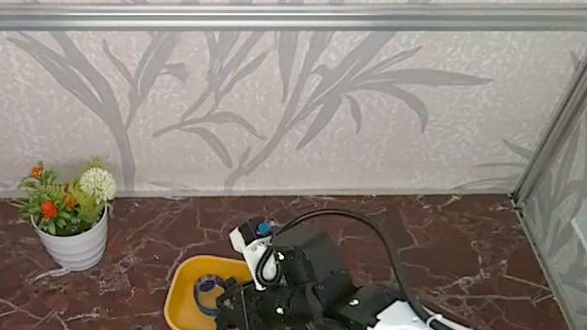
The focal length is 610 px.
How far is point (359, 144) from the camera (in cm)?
119.1
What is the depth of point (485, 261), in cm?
113.1
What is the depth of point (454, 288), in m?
1.095
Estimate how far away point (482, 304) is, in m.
1.069
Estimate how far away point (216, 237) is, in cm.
116.8
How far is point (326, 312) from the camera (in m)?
0.680
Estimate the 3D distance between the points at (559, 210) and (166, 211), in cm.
75.3
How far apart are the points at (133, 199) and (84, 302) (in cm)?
26.2
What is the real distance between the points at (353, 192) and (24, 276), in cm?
67.3
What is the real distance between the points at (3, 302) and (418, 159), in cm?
83.7
